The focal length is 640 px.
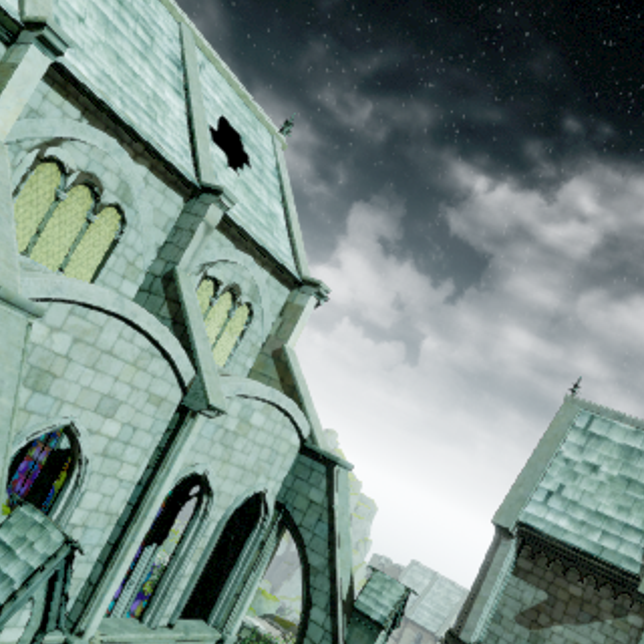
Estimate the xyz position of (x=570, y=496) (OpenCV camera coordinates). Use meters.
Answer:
(8.57, 6.04, 21.36)

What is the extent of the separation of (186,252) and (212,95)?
24.8 feet

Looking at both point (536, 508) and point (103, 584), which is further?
point (536, 508)

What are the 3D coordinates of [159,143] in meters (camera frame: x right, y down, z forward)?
(-4.24, -4.63, 17.68)

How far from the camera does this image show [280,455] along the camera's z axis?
1966 cm

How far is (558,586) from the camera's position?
791 inches

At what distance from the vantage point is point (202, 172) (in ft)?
61.6

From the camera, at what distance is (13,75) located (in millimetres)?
13453

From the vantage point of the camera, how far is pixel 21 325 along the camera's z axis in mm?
10854

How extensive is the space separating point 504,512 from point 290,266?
11203 mm

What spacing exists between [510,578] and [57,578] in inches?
667

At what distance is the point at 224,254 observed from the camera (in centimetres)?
2033

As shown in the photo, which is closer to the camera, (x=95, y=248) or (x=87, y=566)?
(x=87, y=566)

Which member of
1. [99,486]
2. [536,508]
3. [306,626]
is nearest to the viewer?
[99,486]

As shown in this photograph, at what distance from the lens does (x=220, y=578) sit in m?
19.9

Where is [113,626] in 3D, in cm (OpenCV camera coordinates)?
(-523, 778, 1601)

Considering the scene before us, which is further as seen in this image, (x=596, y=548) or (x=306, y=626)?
(x=596, y=548)

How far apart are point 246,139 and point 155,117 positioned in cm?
622

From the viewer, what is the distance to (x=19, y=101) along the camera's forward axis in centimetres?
1366

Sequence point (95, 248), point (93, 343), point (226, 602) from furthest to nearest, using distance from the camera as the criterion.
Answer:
point (95, 248), point (226, 602), point (93, 343)

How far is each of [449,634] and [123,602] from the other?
11.1m

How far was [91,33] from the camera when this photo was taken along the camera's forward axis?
16.9 metres

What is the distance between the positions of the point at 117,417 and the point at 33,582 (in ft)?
22.4
